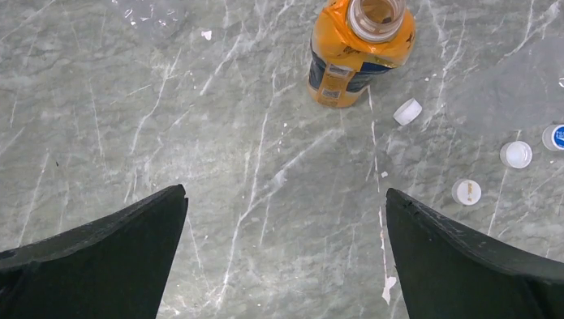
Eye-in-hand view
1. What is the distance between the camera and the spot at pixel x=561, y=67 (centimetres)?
Around 22.3 cm.
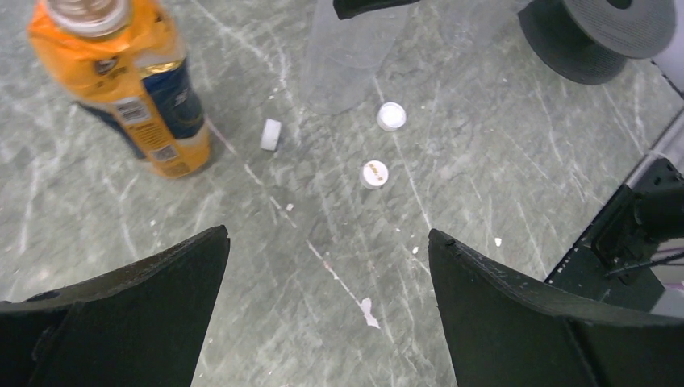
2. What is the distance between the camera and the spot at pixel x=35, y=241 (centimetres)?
Around 29.6 cm.
